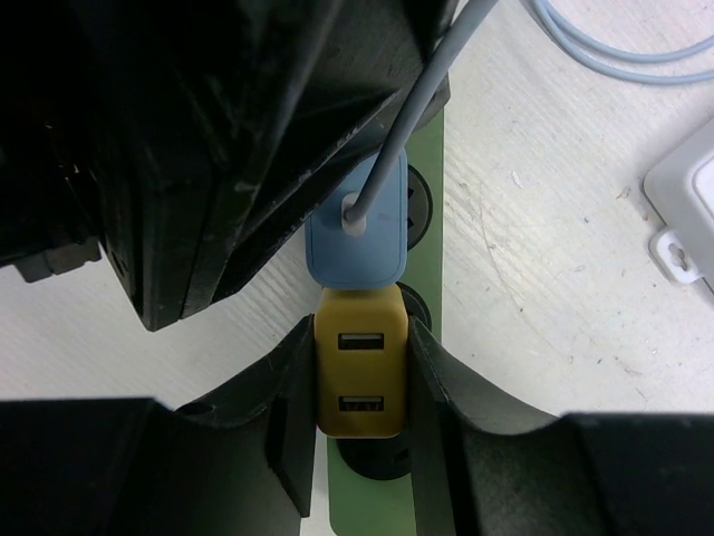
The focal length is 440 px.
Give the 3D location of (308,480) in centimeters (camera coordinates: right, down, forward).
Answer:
(-1.6, 5.8, 12.4)

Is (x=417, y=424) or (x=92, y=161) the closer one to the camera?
(x=92, y=161)

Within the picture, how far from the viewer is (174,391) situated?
0.195m

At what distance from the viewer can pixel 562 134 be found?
0.607 ft

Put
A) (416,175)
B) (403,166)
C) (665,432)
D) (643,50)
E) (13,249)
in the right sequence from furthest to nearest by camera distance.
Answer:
(643,50) → (416,175) → (403,166) → (13,249) → (665,432)

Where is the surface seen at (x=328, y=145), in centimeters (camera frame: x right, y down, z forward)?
(-0.6, -2.1, 7.1)

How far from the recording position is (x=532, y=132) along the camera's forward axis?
18.4 centimetres

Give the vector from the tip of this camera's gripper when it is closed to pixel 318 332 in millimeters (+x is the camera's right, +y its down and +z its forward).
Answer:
(-12, -2, -27)

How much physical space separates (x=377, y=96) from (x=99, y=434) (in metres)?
0.064

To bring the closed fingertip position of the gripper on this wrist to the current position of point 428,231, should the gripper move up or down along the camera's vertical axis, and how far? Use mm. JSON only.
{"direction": "up", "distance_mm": 33}

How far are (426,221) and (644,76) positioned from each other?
116 millimetres

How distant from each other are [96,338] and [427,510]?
16.2 cm

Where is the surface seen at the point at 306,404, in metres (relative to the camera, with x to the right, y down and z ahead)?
(-0.016, 0.034, 0.115)

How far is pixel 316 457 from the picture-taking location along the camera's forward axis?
20.2 centimetres

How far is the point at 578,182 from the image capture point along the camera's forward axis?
188mm

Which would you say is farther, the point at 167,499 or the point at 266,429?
the point at 266,429

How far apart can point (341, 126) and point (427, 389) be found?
2.22 inches

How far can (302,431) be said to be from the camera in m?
0.112

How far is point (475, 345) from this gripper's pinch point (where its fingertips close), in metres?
0.071

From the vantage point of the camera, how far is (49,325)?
18.8 centimetres

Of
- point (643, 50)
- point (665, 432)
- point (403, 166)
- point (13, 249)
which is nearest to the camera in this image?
point (665, 432)

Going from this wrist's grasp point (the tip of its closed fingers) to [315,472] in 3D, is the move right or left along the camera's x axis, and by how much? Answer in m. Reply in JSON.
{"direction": "left", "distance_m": 0.022}

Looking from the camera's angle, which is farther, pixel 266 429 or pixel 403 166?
pixel 403 166

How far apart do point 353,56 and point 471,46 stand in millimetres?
142

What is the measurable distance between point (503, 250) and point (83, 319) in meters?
0.185

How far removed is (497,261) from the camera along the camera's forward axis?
0.192 m

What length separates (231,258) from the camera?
0.245 ft
